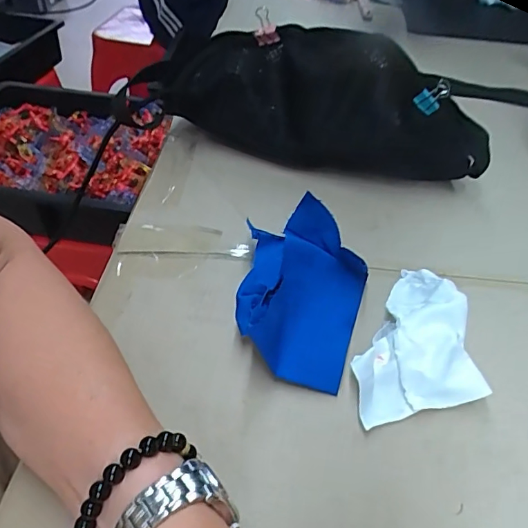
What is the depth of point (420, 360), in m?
0.276
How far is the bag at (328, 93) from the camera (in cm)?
43.0
